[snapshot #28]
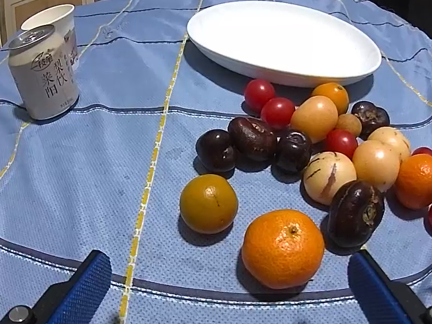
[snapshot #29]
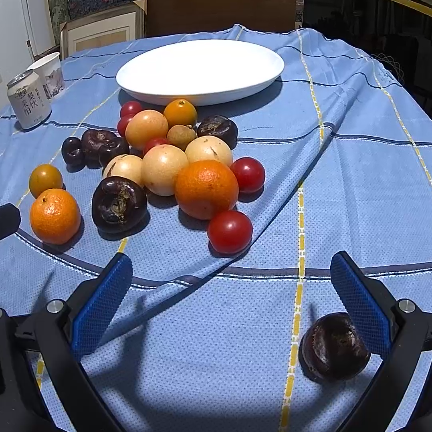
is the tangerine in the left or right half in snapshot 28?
right
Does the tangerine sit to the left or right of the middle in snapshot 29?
left
